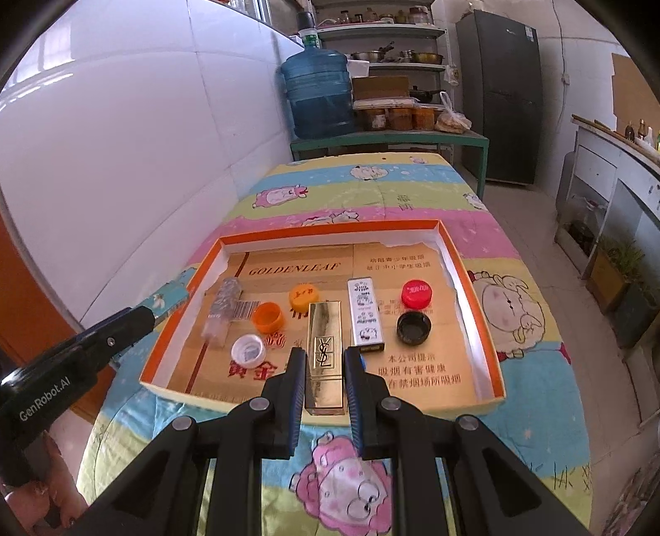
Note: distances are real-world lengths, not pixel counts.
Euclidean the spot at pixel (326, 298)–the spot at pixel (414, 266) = 107 mm
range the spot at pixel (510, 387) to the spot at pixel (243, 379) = 230 mm
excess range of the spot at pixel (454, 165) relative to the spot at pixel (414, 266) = 1725 mm
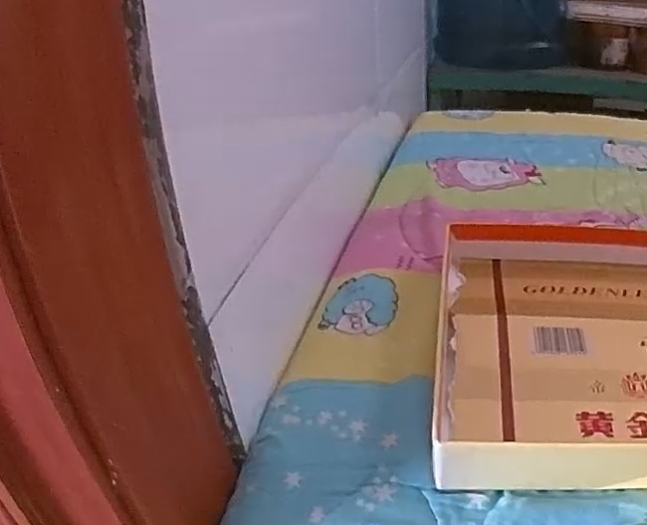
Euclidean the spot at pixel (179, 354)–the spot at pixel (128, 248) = 59 mm
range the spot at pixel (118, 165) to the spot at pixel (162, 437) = 115 mm
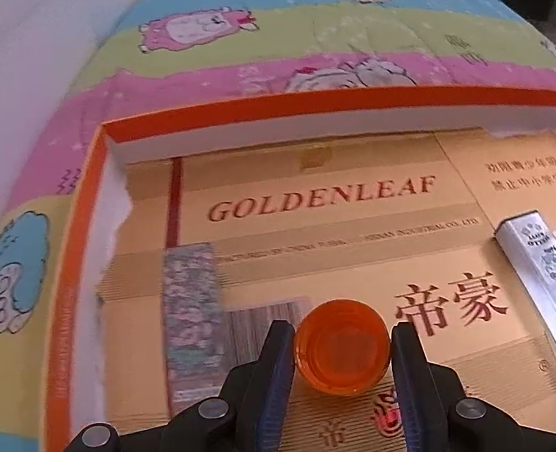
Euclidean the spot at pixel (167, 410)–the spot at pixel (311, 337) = 61 mm
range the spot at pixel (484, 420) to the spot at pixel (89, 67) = 384 mm
